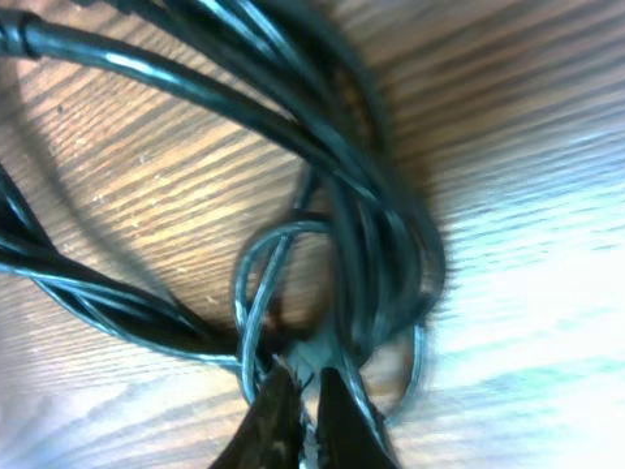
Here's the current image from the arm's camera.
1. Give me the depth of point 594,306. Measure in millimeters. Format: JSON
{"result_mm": 102}
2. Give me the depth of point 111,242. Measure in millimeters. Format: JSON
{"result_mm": 149}
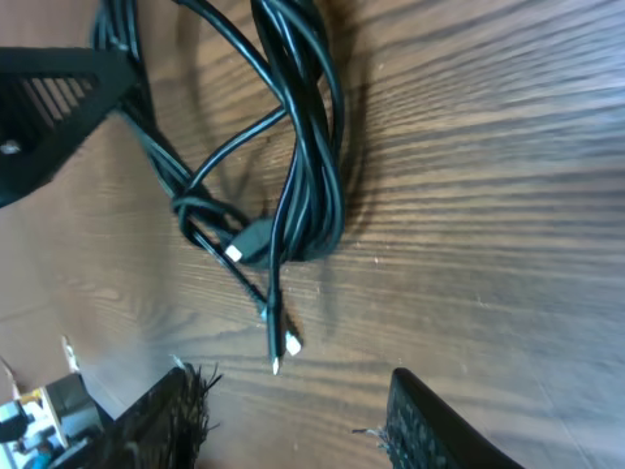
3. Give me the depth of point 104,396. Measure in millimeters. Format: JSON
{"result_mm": 706}
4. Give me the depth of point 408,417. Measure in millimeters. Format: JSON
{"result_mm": 79}
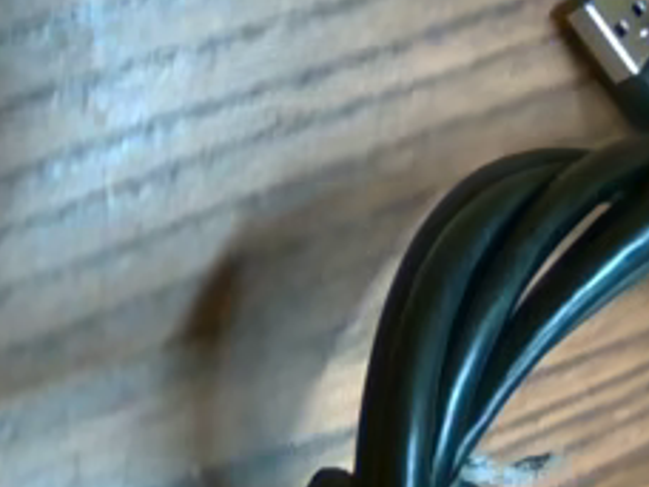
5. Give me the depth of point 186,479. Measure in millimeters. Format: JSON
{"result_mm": 123}
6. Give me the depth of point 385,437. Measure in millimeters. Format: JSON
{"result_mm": 86}
